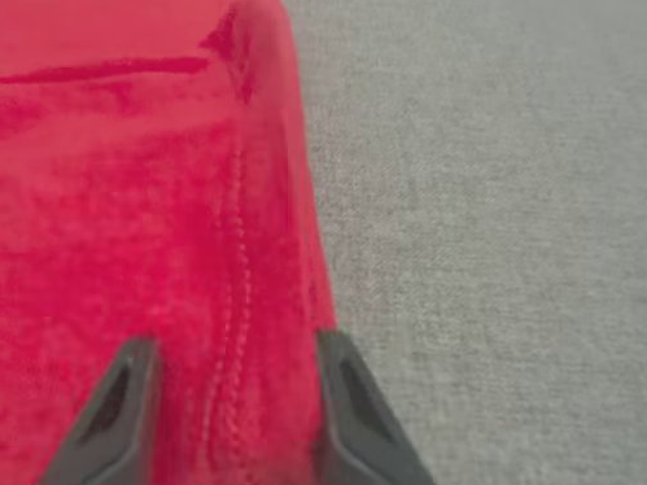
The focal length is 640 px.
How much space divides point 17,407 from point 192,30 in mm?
105

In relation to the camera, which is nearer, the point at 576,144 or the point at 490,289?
the point at 490,289

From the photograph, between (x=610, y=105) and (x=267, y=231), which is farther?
(x=610, y=105)

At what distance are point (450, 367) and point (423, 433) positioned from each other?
14mm

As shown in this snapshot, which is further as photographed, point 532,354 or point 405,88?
point 405,88

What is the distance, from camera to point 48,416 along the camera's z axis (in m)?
0.097

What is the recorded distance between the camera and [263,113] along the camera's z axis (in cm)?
14.0

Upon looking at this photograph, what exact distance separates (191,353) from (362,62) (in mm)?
92

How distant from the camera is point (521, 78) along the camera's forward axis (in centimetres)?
17.3

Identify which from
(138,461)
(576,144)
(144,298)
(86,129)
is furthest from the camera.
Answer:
(576,144)

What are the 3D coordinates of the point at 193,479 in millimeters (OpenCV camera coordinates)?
(-21, 38, 97)

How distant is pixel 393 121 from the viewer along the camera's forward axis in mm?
153

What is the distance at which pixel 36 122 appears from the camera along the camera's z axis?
13.3cm

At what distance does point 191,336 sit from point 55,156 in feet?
0.168

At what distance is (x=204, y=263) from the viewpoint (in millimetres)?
118

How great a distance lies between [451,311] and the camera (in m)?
0.121

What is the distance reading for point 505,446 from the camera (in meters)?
0.105

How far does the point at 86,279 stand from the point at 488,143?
9.4 centimetres

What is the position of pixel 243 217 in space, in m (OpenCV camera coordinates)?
(-0.016, -0.005, 0.125)

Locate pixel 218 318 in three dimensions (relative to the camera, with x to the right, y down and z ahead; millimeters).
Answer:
(-19, 13, 112)

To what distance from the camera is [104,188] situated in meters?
0.125

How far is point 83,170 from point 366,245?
59 mm

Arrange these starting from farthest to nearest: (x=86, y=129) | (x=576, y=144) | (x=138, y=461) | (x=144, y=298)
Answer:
1. (x=576, y=144)
2. (x=86, y=129)
3. (x=144, y=298)
4. (x=138, y=461)
